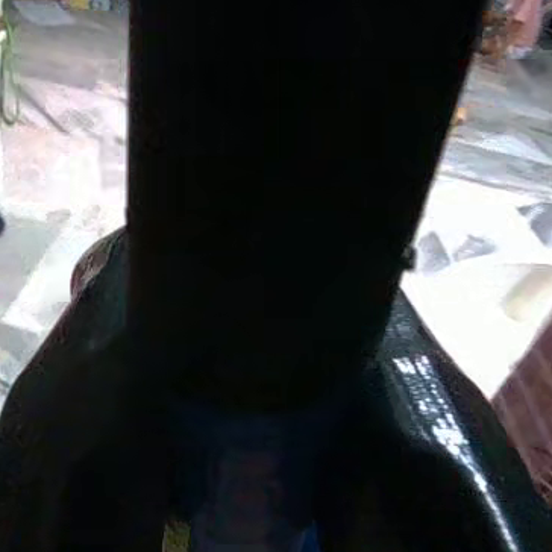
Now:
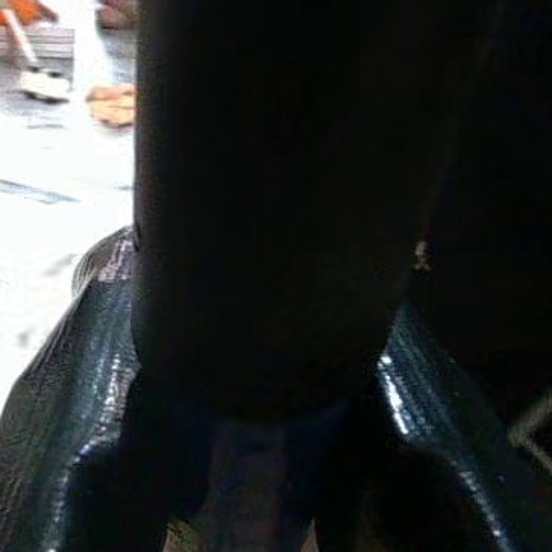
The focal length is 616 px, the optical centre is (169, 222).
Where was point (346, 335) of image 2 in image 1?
on the gripper
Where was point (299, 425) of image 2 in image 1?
on the gripper
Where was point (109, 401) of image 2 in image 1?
moved
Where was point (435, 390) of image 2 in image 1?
on the gripper
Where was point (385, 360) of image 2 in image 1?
on the gripper
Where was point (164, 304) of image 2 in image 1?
on the gripper
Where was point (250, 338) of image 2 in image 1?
on the gripper
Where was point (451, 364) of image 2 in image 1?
on the gripper
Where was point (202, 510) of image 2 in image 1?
on the gripper
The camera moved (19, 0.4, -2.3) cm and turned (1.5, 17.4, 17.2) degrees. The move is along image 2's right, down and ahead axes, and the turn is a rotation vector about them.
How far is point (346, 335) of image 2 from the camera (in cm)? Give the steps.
Match in image 1: it moves with the camera, so can't triangulate
Depth by eye ≈ 5.6 cm
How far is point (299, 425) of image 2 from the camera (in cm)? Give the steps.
Match in image 1: it moves with the camera, so can't triangulate
Depth by eye ≈ 6.0 cm
